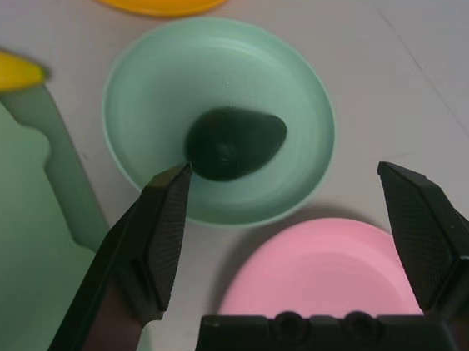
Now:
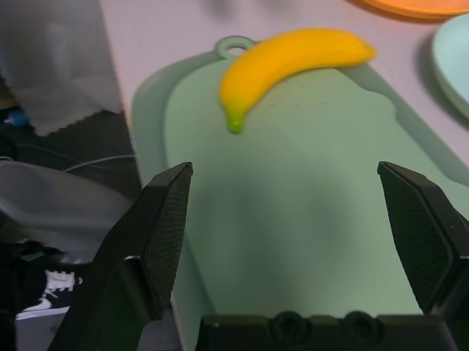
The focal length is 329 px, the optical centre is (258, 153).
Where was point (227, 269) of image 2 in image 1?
out of view
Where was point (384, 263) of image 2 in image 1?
out of view
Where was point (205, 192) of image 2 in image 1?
out of view
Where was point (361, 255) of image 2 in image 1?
out of view
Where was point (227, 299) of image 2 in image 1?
out of view
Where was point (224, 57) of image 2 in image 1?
out of view
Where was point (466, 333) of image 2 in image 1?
on the gripper
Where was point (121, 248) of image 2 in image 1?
on the gripper
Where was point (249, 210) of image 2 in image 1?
out of view
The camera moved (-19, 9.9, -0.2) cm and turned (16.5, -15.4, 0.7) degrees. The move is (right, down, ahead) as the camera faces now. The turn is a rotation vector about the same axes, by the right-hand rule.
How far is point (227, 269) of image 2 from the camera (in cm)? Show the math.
Same point in image 1: out of view, so can't triangulate
Estimated depth ~ 17.9 cm
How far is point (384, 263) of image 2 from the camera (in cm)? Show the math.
Same point in image 1: out of view, so can't triangulate
Estimated depth ~ 18.6 cm
